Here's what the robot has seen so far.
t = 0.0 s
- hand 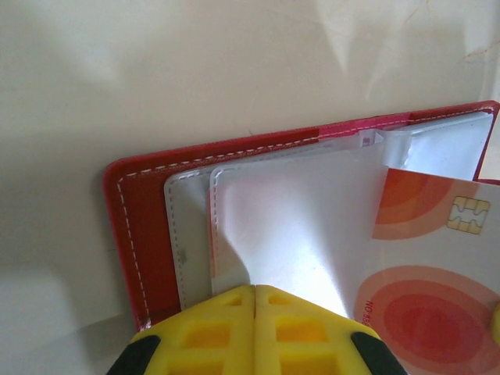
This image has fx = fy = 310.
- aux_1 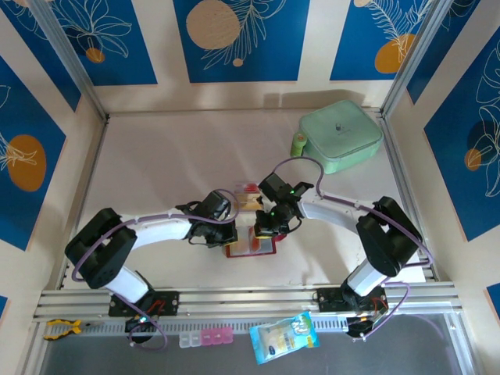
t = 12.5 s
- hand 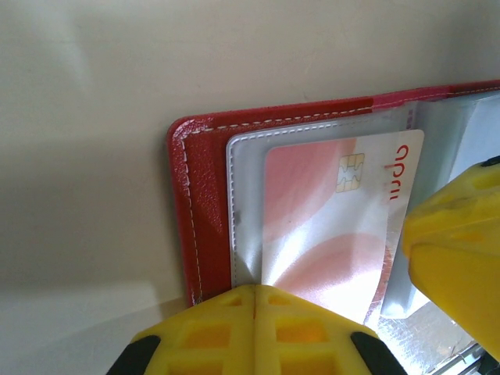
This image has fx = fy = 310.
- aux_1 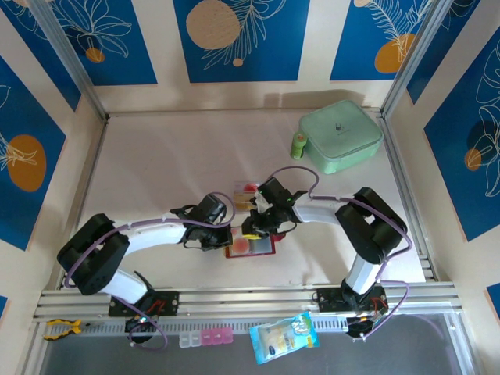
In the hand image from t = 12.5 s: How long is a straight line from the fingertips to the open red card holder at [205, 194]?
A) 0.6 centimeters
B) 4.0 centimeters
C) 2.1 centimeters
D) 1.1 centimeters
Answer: B
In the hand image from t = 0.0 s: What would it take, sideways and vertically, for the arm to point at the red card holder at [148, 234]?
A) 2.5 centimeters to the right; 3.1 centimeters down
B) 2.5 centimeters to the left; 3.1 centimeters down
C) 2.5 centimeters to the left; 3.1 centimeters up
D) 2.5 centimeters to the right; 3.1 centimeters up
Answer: C
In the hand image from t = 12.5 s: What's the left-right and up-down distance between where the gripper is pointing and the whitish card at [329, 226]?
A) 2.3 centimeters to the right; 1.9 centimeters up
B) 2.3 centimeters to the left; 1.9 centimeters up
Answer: A
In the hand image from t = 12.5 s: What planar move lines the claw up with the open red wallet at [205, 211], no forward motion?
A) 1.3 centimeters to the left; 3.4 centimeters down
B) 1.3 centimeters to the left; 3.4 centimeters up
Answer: B
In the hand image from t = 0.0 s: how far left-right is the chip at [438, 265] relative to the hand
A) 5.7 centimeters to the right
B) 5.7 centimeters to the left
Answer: A
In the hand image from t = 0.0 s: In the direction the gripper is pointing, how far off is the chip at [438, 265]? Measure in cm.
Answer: 0.6 centimeters
